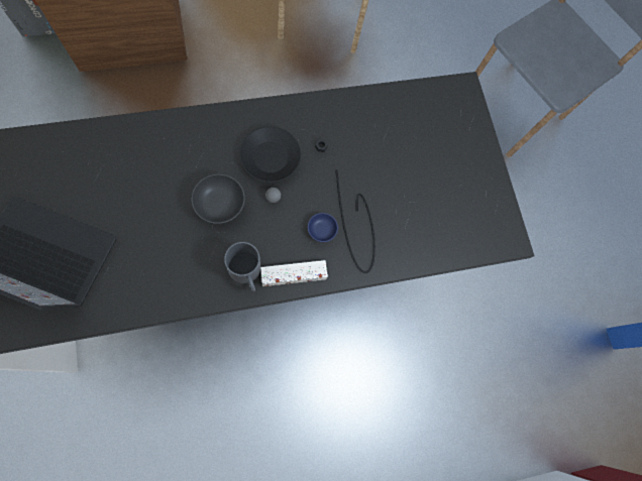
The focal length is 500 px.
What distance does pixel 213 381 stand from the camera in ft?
6.749

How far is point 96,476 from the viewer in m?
1.922

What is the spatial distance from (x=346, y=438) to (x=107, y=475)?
3.112 feet

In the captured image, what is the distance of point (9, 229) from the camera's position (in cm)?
130.6

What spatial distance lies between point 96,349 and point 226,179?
112.7 centimetres

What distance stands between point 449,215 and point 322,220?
14.79 inches

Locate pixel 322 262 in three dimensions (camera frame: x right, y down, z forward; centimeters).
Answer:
(0.4, 6.0, 133.6)

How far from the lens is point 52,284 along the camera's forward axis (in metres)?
1.278

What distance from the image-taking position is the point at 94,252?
1.311m

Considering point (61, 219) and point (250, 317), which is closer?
point (61, 219)

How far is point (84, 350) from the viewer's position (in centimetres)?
204.3

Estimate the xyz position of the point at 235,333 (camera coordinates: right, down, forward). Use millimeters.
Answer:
(-365, 397, 2119)

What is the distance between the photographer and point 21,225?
131.2 cm

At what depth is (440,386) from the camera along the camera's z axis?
213.9 centimetres

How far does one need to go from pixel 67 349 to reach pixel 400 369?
53.58 inches

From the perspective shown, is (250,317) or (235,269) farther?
(250,317)

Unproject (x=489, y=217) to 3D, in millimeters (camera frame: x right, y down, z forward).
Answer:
(495, -68, 1460)

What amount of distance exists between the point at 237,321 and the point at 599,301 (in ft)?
5.475

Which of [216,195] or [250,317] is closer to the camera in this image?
[216,195]

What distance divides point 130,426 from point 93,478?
22.5 centimetres

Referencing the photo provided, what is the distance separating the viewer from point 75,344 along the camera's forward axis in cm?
203.9
